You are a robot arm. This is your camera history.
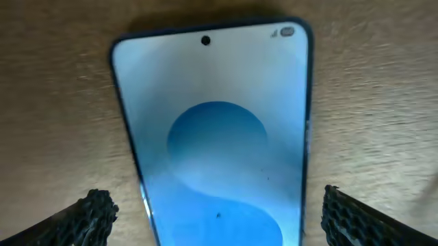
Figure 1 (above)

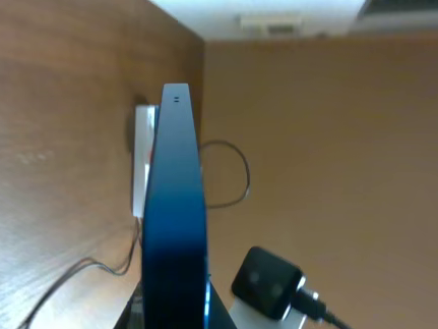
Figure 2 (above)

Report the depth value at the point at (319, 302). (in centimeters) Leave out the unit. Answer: 24.3
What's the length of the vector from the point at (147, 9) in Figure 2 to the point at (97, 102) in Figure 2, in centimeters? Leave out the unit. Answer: 22.7
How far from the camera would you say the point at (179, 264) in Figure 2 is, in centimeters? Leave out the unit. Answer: 5.9
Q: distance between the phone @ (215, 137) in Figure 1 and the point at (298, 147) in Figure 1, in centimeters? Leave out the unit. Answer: 3.6
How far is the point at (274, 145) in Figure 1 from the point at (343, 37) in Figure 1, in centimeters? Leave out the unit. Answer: 5.1
